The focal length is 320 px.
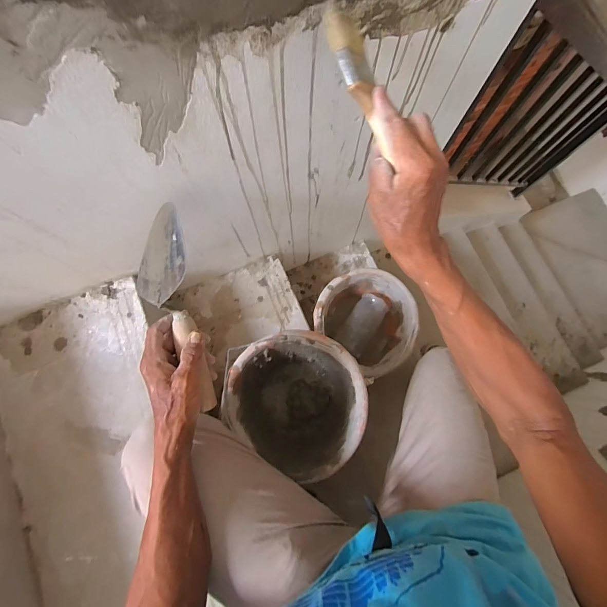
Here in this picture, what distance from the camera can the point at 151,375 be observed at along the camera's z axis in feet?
1.195

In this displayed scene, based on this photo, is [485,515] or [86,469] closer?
[485,515]

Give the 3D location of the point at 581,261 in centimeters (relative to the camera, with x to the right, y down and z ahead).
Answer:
(156.8, -23.6, 179.4)

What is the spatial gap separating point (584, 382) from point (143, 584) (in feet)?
5.375

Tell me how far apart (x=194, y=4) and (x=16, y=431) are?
2.155 ft

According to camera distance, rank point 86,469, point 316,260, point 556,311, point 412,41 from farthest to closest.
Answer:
point 556,311 → point 316,260 → point 86,469 → point 412,41

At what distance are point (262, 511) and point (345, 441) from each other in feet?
0.653

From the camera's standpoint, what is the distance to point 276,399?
685 millimetres

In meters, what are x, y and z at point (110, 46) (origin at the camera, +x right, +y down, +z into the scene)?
(-0.157, -0.209, 0.258)

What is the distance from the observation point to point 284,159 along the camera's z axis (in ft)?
1.554

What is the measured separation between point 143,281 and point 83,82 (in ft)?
0.690

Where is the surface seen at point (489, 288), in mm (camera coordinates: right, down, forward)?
(718, -58, 1226)

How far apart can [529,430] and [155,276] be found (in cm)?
44.5

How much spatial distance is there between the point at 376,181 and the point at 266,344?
1.206 feet

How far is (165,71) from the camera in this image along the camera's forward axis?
292 millimetres

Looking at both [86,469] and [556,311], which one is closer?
[86,469]

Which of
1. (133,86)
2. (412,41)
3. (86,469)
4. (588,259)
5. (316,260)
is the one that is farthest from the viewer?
(588,259)

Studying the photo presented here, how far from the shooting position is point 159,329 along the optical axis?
39.2cm

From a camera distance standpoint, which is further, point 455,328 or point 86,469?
point 86,469

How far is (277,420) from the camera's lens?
67.3cm

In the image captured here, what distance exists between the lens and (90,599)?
46.3cm

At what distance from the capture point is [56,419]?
0.529 metres

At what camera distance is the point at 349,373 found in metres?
0.568
